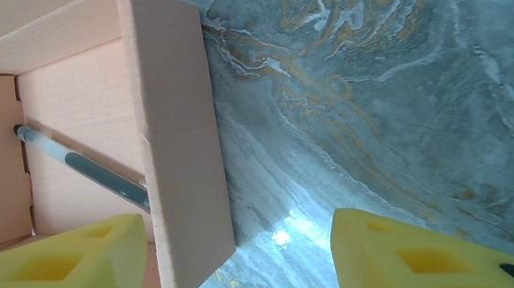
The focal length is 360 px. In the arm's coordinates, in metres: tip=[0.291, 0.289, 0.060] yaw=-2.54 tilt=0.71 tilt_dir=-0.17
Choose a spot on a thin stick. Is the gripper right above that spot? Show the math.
Thin stick: pixel (84, 167)
Going straight down, the gripper lands at: (302, 191)
Gap right in the picture ≈ -0.105 m
Gap up in the picture ≈ 0.003 m
Picture right, in the arm's axes = (cos(yaw), sin(yaw)) = (cos(-2.54), sin(-2.54)) = (-0.824, -0.566)
Picture up, in the arm's axes = (-sin(yaw), cos(yaw)) = (0.566, -0.824)
Move = gap right × picture right + gap up × picture up = -0.105 × (-0.824, -0.566) + 0.003 × (0.566, -0.824) = (0.088, 0.057) m
Goal = tip + move = (0.291, 0.289) + (0.088, 0.057) = (0.379, 0.346) m
Distance to move = √(0.088² + 0.057²) = 0.105 m
Lined up (within 0.02 m)? 0.105 ≥ 0.02, so no
